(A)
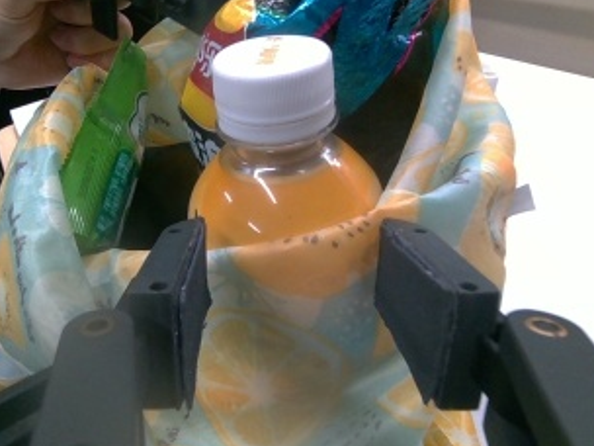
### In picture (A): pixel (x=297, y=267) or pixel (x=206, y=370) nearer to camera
pixel (x=297, y=267)

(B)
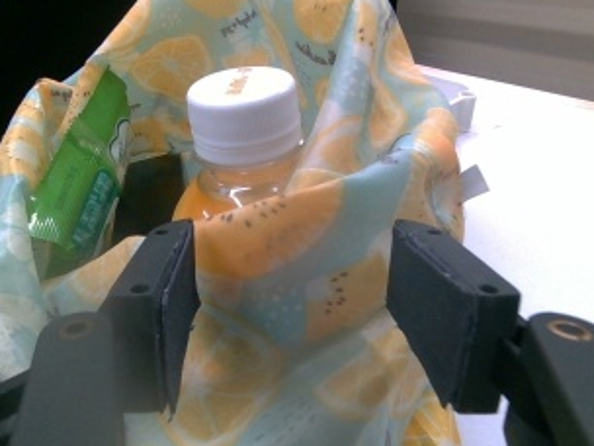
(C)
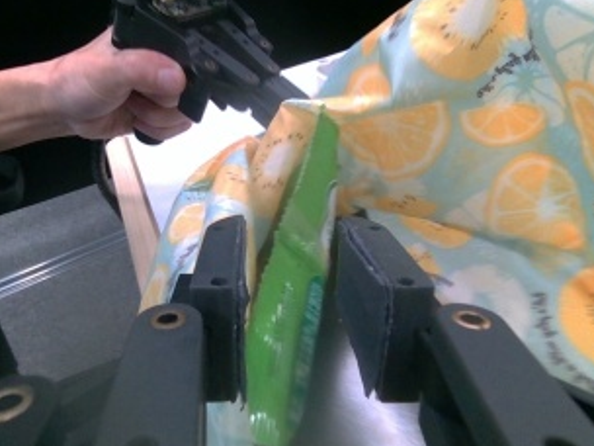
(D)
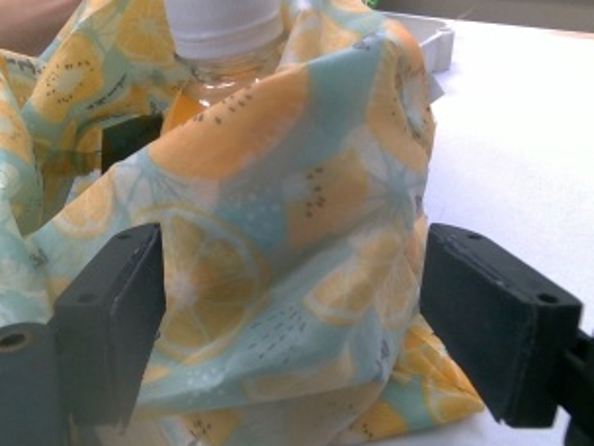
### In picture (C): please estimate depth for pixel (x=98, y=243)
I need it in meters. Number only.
1.380

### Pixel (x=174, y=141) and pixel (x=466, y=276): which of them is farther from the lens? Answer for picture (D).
pixel (x=174, y=141)

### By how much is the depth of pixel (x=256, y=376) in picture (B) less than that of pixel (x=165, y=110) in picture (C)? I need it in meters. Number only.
0.142

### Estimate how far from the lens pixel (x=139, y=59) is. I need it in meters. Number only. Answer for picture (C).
0.221

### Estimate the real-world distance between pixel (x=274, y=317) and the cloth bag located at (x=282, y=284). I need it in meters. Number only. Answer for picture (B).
0.010

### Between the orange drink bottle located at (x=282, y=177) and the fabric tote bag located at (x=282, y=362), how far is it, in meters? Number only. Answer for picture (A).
0.053

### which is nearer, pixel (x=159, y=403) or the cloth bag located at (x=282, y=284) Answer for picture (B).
pixel (x=159, y=403)

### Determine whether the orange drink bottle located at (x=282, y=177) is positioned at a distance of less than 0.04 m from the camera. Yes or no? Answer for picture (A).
No.

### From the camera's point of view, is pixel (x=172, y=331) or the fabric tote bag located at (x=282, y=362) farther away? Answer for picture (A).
fabric tote bag located at (x=282, y=362)

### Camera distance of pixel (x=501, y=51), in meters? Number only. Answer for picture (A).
1.527

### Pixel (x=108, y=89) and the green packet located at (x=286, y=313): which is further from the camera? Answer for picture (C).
pixel (x=108, y=89)

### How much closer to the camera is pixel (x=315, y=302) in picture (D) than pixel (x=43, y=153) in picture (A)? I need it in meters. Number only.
0.025

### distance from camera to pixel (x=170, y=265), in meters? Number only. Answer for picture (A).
0.079

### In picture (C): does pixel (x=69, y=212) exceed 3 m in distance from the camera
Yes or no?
No.

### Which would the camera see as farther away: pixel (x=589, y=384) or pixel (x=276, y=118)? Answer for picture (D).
pixel (x=276, y=118)

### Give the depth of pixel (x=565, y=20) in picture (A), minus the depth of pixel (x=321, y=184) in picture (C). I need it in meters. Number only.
1.204

